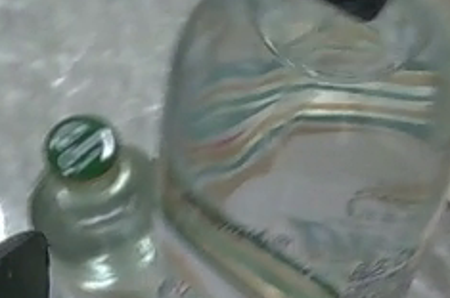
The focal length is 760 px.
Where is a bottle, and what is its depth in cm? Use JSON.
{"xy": [313, 125], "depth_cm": 13.6}
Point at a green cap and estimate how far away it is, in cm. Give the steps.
Location: (83, 144)
Edges: (45, 148), (119, 148)
Size in the image = 119 - 45 = 74 px
Real size: about 2.7 cm
Distance = focal length * real size / size in the image = 760 * 2.7 / 74 = 27.7 cm
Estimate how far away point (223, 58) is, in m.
0.14
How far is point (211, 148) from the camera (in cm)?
14.4
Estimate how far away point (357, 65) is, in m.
0.13
